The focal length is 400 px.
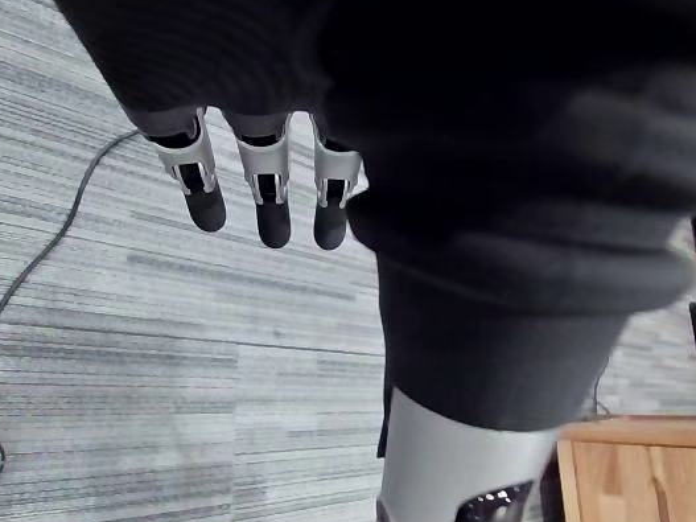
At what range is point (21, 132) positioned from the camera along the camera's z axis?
59.6 centimetres

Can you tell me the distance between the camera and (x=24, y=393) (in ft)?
1.66

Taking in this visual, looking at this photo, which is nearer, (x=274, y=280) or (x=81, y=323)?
(x=81, y=323)

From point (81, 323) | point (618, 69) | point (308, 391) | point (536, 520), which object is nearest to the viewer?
point (618, 69)

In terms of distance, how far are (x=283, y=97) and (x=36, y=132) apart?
0.71m

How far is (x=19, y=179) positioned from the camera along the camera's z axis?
577mm

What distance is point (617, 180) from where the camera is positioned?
2.05 inches

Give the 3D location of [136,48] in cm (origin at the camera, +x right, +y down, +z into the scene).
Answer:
(-3.8, -3.8, 7.5)

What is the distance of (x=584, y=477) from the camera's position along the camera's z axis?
966 millimetres

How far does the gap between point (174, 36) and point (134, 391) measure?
62.8 centimetres

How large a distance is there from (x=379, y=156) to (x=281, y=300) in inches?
28.42

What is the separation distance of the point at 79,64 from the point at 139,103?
74.8cm

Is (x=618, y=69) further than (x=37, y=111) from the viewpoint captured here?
No

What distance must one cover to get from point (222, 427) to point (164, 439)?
0.292 ft

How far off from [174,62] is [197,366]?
2.095ft

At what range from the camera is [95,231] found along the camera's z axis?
2.000ft

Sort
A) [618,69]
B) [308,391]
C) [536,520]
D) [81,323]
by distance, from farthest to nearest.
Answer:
[536,520], [308,391], [81,323], [618,69]

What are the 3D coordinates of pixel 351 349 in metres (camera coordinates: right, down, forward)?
(0.008, 0.190, 0.834)

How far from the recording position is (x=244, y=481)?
63.5cm

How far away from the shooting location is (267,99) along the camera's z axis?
84 millimetres

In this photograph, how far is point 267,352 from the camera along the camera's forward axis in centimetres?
71.8

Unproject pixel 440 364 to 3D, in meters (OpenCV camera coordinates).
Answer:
(0.015, 0.016, 0.062)

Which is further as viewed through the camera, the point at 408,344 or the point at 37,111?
the point at 37,111
